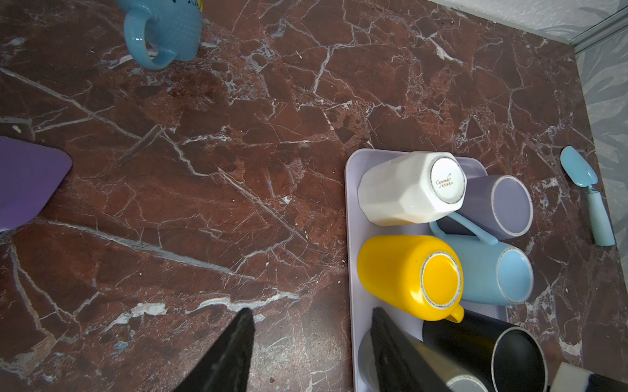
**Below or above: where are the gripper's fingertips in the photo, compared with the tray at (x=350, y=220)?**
Below.

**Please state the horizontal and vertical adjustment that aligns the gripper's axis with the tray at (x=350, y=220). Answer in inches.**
2.2 inches to the right / 3.2 inches down.

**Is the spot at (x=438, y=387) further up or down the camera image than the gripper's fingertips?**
Down.

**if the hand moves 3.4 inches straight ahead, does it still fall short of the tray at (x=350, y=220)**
Yes.

